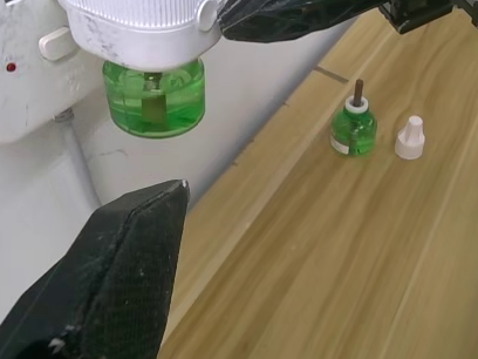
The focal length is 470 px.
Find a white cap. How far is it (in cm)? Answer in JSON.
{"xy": [410, 140], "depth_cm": 44.8}
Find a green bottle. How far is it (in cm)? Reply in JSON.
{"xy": [152, 105], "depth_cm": 18.7}
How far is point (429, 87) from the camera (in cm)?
54.2
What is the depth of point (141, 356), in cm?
7.3
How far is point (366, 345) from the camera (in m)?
0.332
